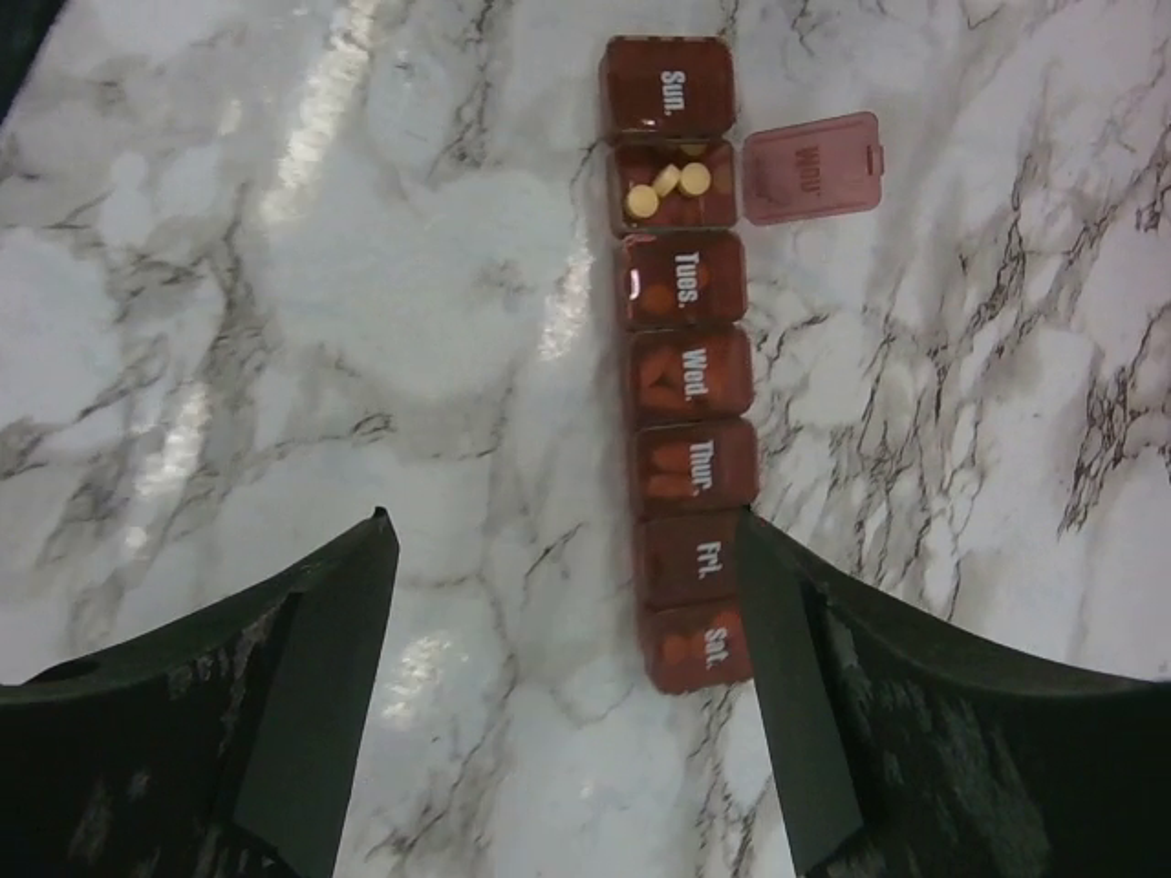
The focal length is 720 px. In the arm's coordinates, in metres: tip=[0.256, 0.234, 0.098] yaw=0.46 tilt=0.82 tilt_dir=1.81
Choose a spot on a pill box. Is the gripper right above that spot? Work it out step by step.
Pill box: pixel (681, 278)
Where the gripper would land: (508, 484)
Error right in the image ≈ 0.050 m
Error up in the image ≈ 0.063 m
Image right, in the arm's axes = (cos(yaw), sin(yaw)) = (cos(0.46), sin(0.46)) = (0.896, 0.444)
Image up, in the arm's axes = (-sin(yaw), cos(yaw)) = (-0.444, 0.896)
Move = error right * image right + error up * image up = 0.050 * (0.896, 0.444) + 0.063 * (-0.444, 0.896) = (0.017, 0.079) m
Goal = tip + move = (0.256, 0.234) + (0.017, 0.079) = (0.273, 0.313) m
Distance to move = sqrt(0.017^2 + 0.079^2) = 0.081 m
Lined up (within 0.02 m)? 0.081 >= 0.02, so no
